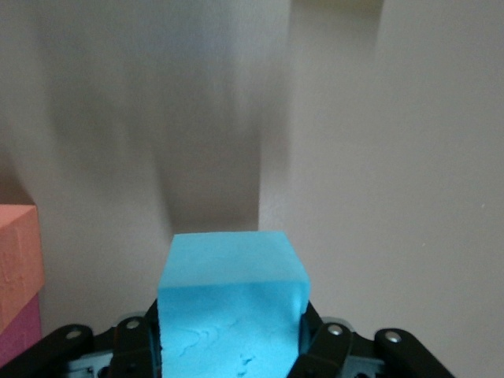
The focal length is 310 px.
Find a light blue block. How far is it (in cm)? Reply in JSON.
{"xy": [233, 293], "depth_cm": 11.6}
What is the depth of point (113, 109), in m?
0.191
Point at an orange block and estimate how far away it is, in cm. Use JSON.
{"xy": [21, 267], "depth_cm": 18.9}
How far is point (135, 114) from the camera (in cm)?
19.4
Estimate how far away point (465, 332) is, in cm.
29.1
